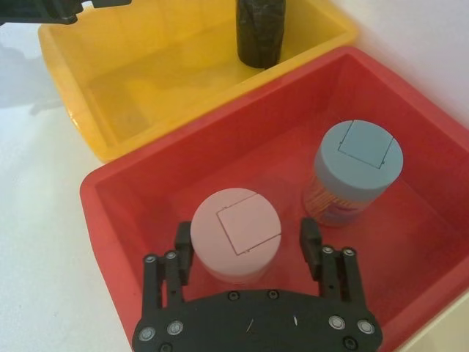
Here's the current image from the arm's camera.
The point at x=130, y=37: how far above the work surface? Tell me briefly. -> It's 2.3 centimeters up.
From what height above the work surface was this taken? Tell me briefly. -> It's 23.1 centimeters up.
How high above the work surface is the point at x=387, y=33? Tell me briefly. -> It's 5.6 centimeters up.
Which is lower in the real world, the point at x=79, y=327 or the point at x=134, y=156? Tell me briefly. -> The point at x=79, y=327 is lower.
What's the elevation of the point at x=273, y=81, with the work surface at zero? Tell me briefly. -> It's 5.9 centimeters up.
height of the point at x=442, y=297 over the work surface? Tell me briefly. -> It's 6.9 centimeters up.
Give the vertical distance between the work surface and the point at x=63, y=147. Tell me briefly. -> Its height is 0.0 centimeters.
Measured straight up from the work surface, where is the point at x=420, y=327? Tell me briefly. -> Its height is 7.2 centimeters.
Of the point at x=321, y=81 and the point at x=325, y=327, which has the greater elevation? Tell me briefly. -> The point at x=325, y=327 is higher.
